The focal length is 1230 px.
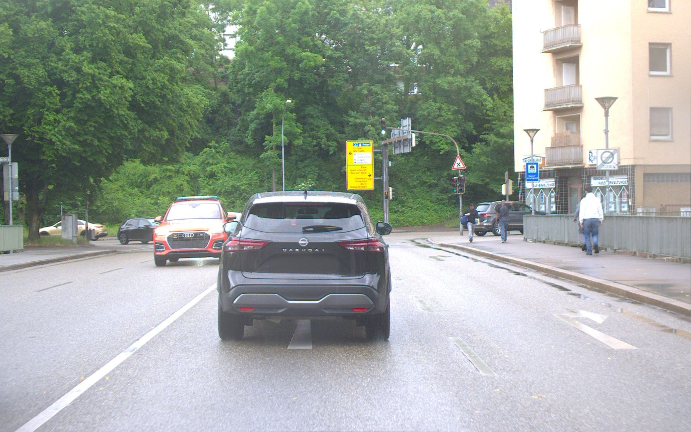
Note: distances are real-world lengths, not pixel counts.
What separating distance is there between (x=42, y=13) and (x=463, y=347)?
45027 mm

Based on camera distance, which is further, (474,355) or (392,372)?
(474,355)

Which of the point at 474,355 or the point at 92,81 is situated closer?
the point at 474,355

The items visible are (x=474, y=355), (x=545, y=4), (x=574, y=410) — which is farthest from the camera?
(x=545, y=4)

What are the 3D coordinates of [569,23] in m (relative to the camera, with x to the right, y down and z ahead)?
(11.23, -9.24, 61.07)

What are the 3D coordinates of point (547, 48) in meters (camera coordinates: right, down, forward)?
(10.38, -8.25, 62.60)

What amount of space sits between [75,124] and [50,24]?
4312 millimetres

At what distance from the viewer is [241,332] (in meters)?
12.2

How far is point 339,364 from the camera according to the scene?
11.5 m

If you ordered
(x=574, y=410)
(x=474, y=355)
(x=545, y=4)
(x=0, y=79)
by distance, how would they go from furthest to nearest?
(x=545, y=4)
(x=0, y=79)
(x=474, y=355)
(x=574, y=410)

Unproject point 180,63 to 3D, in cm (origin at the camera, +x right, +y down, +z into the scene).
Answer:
(-735, -664, 5564)

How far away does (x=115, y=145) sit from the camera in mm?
54899

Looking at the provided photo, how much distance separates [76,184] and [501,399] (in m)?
50.1

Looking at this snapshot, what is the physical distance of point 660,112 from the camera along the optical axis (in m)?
55.1

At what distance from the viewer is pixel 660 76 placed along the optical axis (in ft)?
180

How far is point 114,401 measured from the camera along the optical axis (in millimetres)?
9061

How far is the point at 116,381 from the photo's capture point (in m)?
10.1

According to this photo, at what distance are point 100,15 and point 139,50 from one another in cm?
361

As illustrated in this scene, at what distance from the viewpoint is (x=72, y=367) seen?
1118 cm

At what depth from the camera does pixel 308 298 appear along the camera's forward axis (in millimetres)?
12113

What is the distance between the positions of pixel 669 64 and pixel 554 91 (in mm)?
5717

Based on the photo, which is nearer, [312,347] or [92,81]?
[312,347]

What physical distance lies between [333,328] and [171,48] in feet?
155
